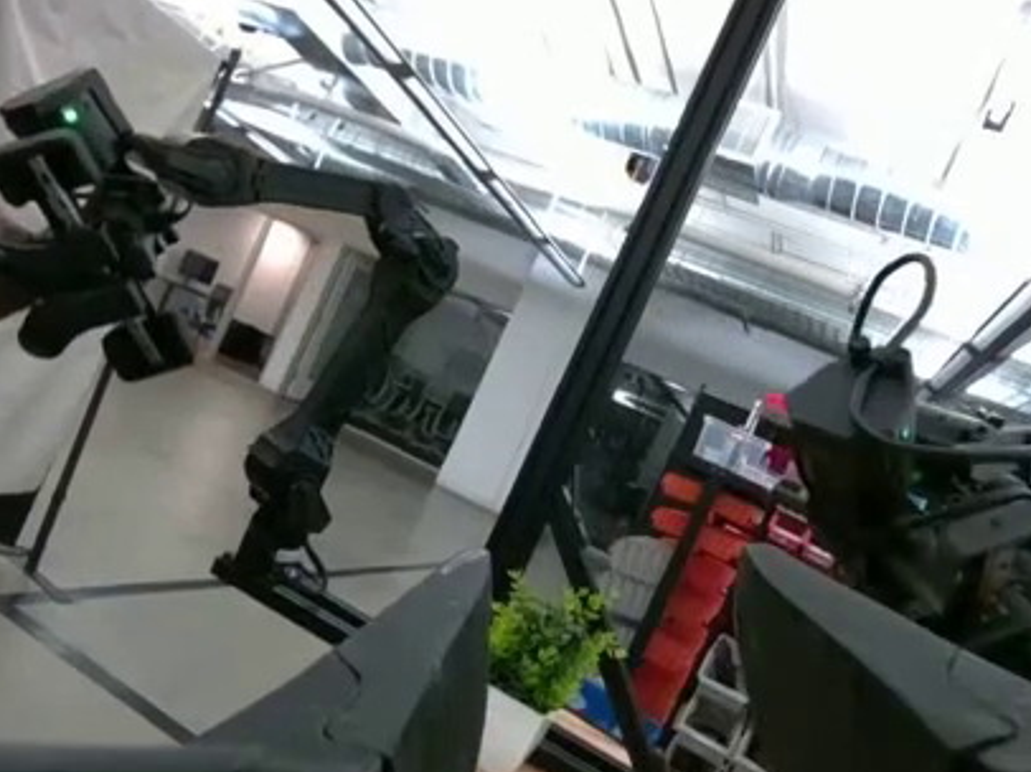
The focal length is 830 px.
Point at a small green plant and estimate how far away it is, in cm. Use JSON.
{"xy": [554, 638], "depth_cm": 67.5}
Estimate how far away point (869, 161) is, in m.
3.604
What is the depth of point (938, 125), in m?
3.216
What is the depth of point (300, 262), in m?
4.672
